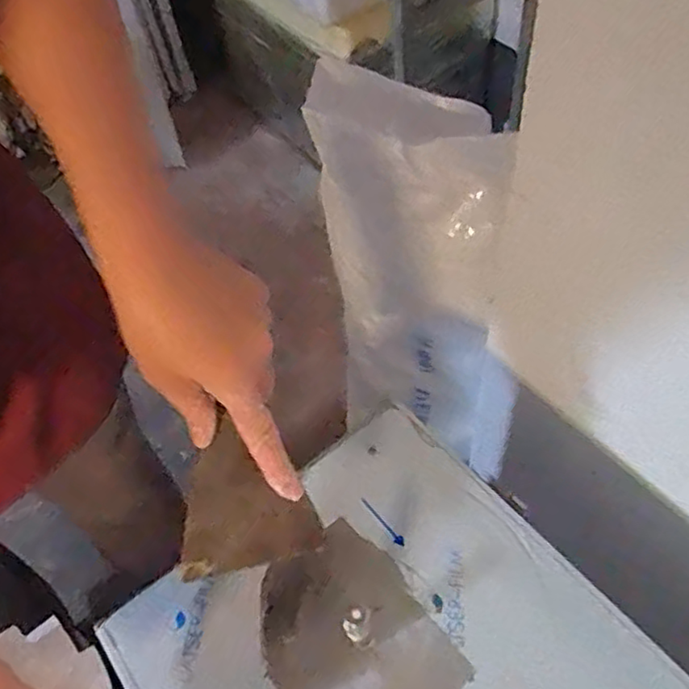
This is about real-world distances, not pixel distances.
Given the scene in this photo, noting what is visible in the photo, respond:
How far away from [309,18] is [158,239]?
1.073m

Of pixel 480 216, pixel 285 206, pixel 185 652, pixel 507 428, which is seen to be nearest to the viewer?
pixel 185 652

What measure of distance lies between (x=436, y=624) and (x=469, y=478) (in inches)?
4.46

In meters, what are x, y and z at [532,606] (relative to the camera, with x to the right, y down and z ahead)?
(0.130, 0.181, 0.442)

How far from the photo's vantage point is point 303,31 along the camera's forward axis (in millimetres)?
1291

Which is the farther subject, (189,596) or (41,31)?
(189,596)

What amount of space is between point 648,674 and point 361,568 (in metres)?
0.197

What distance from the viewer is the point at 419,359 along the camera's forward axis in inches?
31.99

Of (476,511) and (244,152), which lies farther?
(244,152)

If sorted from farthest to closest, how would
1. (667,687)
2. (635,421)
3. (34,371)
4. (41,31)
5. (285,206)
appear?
(285,206)
(635,421)
(34,371)
(667,687)
(41,31)

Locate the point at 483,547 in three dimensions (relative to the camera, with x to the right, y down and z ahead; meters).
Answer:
(0.102, 0.148, 0.468)

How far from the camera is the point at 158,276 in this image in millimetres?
347

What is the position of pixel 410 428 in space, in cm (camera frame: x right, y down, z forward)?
(5.5, 7.0, 53.2)

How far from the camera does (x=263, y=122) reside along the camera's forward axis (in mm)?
1683

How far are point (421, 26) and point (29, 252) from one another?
1050mm

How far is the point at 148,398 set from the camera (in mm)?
698

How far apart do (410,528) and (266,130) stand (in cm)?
140.6

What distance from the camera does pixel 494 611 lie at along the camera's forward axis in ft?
1.451

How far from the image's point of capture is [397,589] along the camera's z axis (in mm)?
458

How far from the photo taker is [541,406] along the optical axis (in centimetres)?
73.2

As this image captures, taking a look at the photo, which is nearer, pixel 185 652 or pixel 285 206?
pixel 185 652

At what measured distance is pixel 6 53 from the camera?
1.082 ft

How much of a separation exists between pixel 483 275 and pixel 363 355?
0.229 metres
